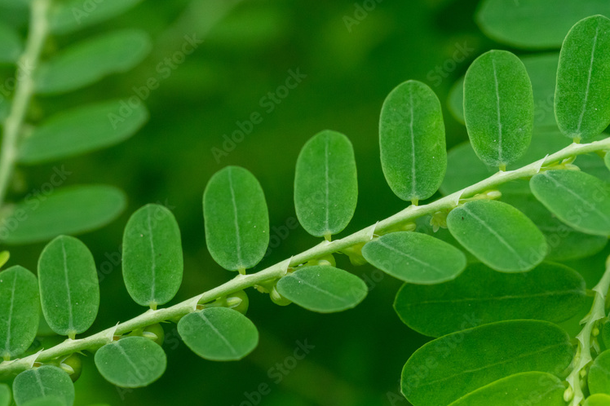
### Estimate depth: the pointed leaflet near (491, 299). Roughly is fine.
9 centimeters.

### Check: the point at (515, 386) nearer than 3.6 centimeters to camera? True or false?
False.

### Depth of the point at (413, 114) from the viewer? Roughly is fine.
9 centimeters.

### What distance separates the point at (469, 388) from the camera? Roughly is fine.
8 centimeters.

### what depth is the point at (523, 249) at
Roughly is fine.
8 centimeters.

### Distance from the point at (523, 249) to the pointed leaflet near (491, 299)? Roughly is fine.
1 centimeter.

